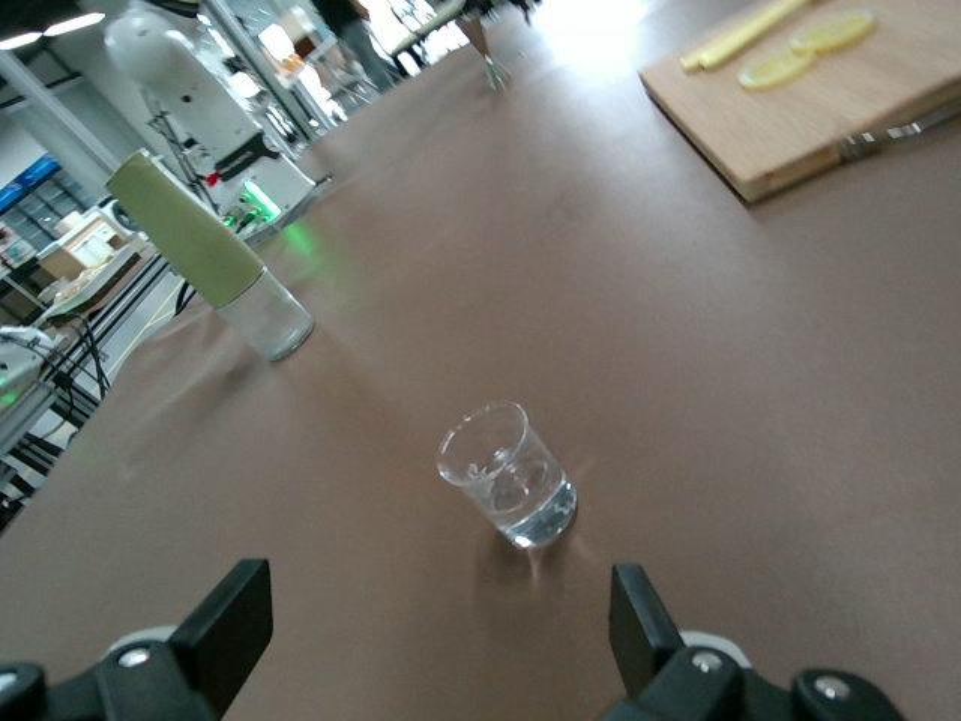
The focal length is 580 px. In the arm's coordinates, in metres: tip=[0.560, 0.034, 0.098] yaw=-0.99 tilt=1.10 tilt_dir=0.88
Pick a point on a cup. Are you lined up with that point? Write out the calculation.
Cup: pixel (532, 479)
Spot straight below the gripper: (598, 706)
Gap right in the image ≈ -0.003 m
Gap up in the image ≈ 0.087 m
Image right, in the arm's axes = (cos(yaw), sin(yaw)) = (cos(-0.99), sin(-0.99)) = (0.549, -0.836)
Image up, in the arm's axes = (-sin(yaw), cos(yaw)) = (0.836, 0.549)
Move = gap right × image right + gap up × image up = -0.003 × (0.549, -0.836) + 0.087 × (0.836, 0.549) = (0.071, 0.050) m
Goal = tip + move = (0.560, 0.034) + (0.071, 0.050) = (0.631, 0.084) m
Length of the move = √(0.071² + 0.050²) = 0.087 m
Lined up (within 0.02 m)? 0.087 ≥ 0.02, so no
